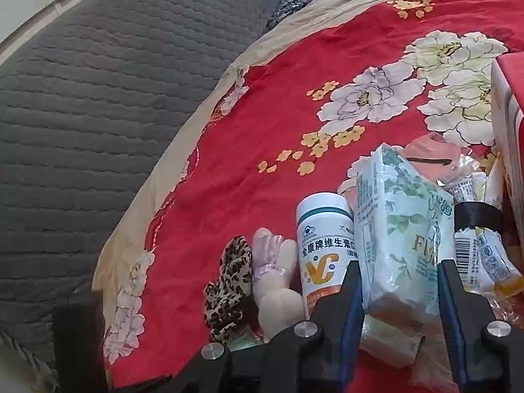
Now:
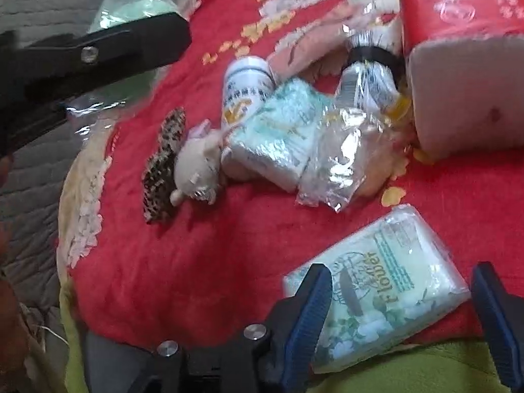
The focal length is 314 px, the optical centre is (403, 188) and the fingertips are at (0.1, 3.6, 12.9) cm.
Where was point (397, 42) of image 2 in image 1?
[501, 194]
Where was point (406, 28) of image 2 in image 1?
out of view
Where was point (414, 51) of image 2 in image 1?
out of view
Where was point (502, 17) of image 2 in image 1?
out of view
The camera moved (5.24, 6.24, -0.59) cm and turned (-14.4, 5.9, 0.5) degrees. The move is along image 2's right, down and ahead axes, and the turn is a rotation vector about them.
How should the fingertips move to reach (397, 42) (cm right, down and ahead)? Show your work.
In image 1: (501, 194)
Lens distortion: too large to triangulate
Depth ≈ 22.6 cm
Right of the camera ≈ -0.4 cm
Down from the camera ≈ -11.4 cm
From the fingertips = (right, down, depth) - fingertips = (-0.4, -11.4, 22.6) - (0.1, 3.6, 12.9) = (-0.5, -15.0, 9.7) cm
If I closed now, would that point be between the fingertips? no
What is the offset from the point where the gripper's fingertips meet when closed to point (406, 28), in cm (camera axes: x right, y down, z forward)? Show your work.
In image 1: out of view, so can't triangulate
Depth ≈ 14.2 cm
Right of the camera ≈ 0.1 cm
Down from the camera ≈ -8.0 cm
From the fingertips = (right, down, depth) - fingertips = (0.1, -8.0, 14.2) - (0.1, 3.6, 12.9) = (0.0, -11.6, 1.3) cm
If I closed now, would that point be between the fingertips? no
